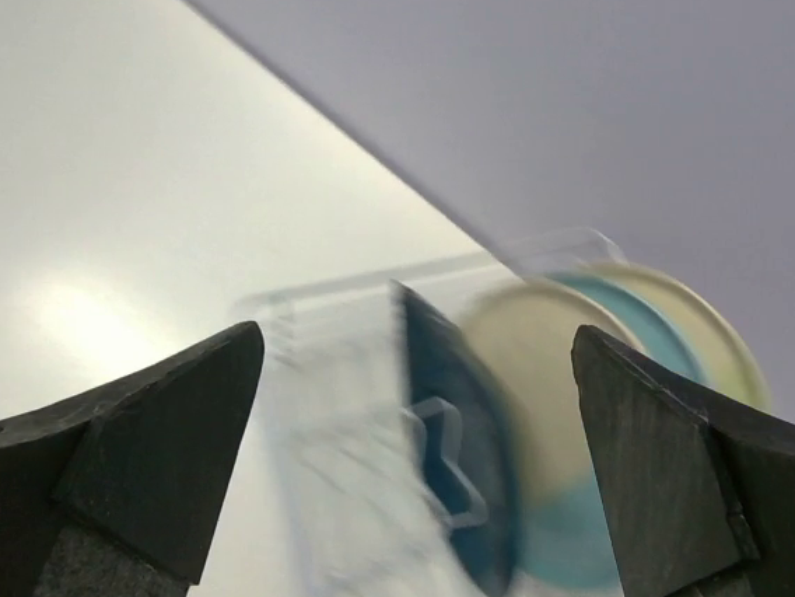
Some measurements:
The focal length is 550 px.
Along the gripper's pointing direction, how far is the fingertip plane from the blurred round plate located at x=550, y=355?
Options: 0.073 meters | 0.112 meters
0.112 meters
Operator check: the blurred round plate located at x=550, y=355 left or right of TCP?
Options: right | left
right
